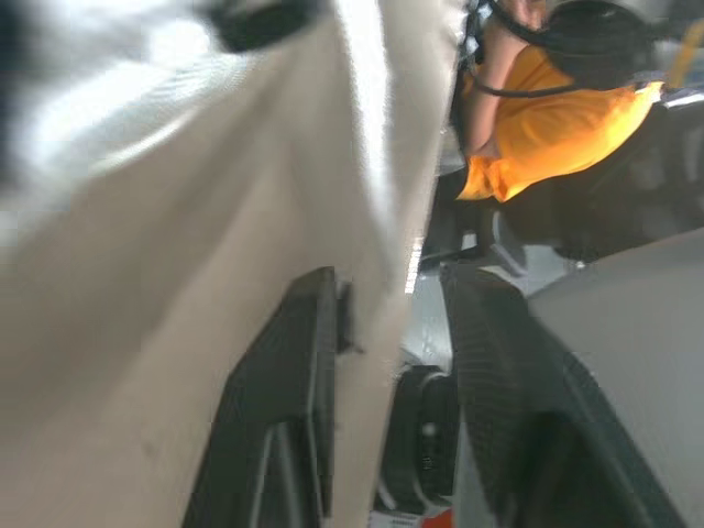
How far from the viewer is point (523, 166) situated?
0.892m

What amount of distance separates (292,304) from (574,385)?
4.8 cm

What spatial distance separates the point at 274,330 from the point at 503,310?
0.128 ft

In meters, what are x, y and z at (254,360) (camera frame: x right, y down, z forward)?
(-0.015, 0.015, 0.067)

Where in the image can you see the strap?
(370, 198)

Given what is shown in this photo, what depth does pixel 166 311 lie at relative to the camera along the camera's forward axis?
0.283 ft

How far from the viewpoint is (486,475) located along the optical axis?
6.6 cm

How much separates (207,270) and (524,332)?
0.066 metres

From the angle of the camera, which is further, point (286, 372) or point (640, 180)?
point (640, 180)

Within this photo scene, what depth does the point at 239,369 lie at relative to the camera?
0.220ft

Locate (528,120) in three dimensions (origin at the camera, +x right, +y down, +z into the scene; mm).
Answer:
(358, -293, 873)

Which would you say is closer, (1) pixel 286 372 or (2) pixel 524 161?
(1) pixel 286 372

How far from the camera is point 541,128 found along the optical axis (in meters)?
0.867

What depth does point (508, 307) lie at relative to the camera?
75 millimetres

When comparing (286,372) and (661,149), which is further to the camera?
(661,149)

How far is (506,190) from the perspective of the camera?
0.919 m

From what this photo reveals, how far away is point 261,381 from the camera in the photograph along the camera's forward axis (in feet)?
0.212
